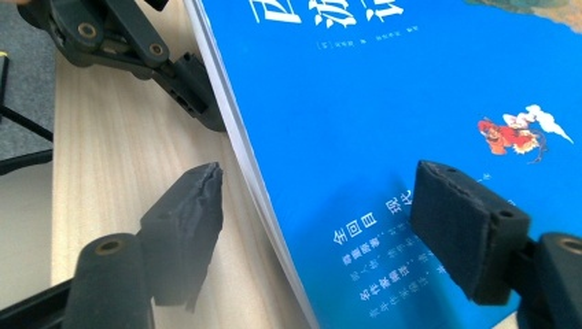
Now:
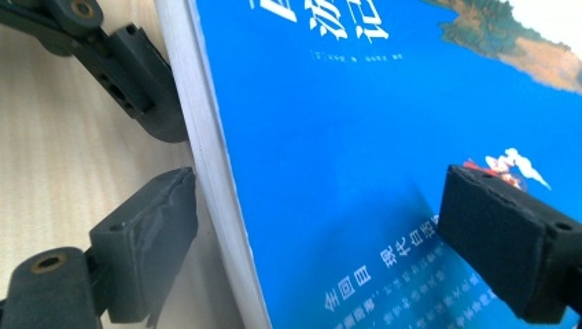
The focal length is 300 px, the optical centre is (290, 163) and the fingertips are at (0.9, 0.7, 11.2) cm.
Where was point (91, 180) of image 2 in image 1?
[161, 156]
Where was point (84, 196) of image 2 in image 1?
[157, 168]
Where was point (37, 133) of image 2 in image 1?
[120, 122]
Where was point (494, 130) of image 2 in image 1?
[518, 90]
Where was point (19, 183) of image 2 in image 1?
[113, 160]
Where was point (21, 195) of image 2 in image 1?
[114, 169]
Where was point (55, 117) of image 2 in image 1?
[132, 108]
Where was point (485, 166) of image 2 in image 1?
[501, 124]
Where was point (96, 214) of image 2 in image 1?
[167, 181]
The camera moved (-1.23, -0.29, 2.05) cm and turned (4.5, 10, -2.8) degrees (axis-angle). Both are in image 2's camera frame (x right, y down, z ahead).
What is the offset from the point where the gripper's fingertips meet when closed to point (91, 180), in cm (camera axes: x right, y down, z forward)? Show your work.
Match in image 1: (161, 156)
Lens distortion: small
With the camera's turn undone = (161, 156) rotated by (-4.5, -10, 2.8) degrees = (93, 172)
Shift in y = 172 - 180 = -8 px, too small to triangulate
Estimated depth ≈ 12.0 cm
Right of the camera = (x - centre x) * depth / focal length = (91 - 290) * 12.0 / 300 = -8.0 cm
Down from the camera = (y - centre y) * depth / focal length = (180 - 163) * 12.0 / 300 = 0.7 cm
From the fingertips = (right, down, depth) - fingertips = (-8.0, 0.7, 12.0) - (0.9, 0.7, 11.2) = (-8.9, 0.0, 0.8) cm
Would the fingertips close on that exact spot? no
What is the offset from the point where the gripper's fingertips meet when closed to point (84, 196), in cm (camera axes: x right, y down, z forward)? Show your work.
Match in image 1: (157, 168)
Lens distortion: small, but there's too little parallax to triangulate reliably
Estimated depth ≈ 11.6 cm
Right of the camera = (x - centre x) * depth / focal length = (84 - 290) * 11.6 / 300 = -8.0 cm
Down from the camera = (y - centre y) * depth / focal length = (196 - 163) * 11.6 / 300 = 1.3 cm
From the fingertips = (right, down, depth) - fingertips = (-8.0, 1.3, 11.6) - (0.9, 0.7, 11.2) = (-8.9, 0.6, 0.4) cm
Would the fingertips close on that exact spot? no
